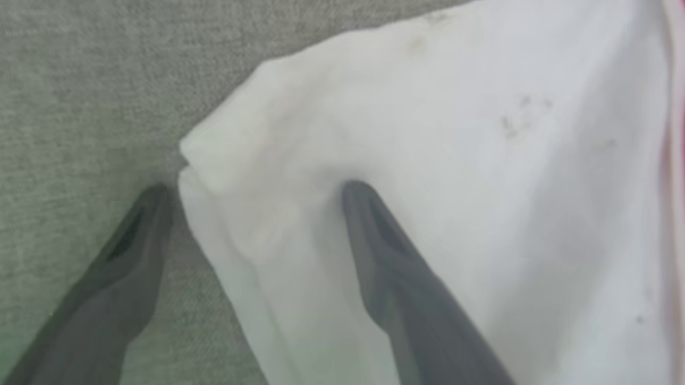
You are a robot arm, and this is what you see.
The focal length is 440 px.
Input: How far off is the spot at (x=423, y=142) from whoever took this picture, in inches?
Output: 4.1 inches
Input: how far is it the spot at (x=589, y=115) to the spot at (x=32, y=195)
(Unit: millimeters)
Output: 131 millimeters
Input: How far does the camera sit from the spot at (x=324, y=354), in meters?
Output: 0.104 meters
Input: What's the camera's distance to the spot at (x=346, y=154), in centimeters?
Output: 9.9 centimeters
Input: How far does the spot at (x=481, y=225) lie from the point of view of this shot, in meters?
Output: 0.116 meters
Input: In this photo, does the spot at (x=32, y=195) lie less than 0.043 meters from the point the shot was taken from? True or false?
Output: False
